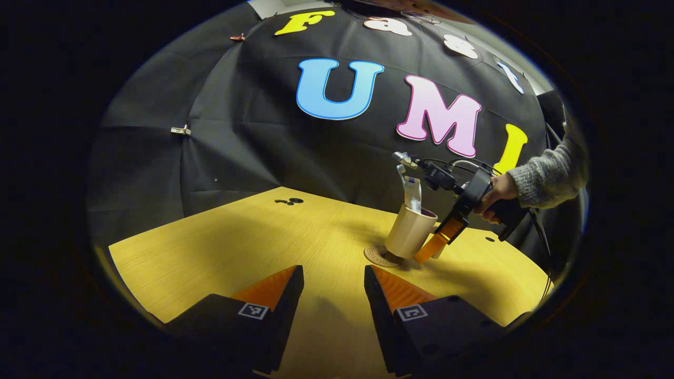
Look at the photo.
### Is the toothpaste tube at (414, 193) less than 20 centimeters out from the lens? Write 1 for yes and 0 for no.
0

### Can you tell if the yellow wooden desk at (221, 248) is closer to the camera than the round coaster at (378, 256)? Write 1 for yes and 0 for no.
1

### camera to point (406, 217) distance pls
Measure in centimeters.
28.9 centimeters.

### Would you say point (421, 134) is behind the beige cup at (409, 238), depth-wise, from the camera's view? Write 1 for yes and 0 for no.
1

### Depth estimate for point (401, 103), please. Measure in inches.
19.5 inches.

